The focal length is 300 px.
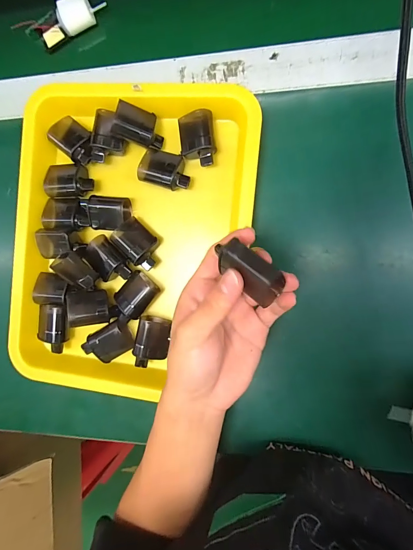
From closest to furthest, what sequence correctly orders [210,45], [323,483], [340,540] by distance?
1. [340,540]
2. [323,483]
3. [210,45]

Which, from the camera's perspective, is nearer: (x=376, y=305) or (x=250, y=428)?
(x=376, y=305)

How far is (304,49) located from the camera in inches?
11.69

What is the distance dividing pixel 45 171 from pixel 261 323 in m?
0.299

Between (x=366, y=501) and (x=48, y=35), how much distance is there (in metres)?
0.621

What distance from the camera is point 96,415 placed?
36.9 centimetres

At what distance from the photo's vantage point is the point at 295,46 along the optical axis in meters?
0.298

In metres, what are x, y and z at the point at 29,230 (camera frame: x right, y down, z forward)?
(-0.201, -0.052, 0.338)

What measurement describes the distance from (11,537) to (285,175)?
54.4 centimetres

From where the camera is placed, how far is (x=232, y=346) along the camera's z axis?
0.788 feet

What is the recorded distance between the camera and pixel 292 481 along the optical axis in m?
0.276

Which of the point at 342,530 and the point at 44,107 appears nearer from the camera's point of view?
the point at 342,530

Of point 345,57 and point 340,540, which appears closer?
point 340,540

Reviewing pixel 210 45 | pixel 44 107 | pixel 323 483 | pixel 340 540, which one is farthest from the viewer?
pixel 210 45

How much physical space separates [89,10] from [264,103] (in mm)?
237

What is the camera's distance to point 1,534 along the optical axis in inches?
14.83

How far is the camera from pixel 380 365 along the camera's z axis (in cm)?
30.7

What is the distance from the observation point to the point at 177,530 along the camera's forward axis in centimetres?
27.2

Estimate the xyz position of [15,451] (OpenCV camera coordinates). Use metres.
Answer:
(-0.277, 0.254, 0.447)

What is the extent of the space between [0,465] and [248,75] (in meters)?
0.596

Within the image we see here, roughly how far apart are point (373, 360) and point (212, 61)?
1.190 ft

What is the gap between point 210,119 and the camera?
30.3 cm

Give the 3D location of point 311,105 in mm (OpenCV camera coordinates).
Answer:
(109, -177, 297)
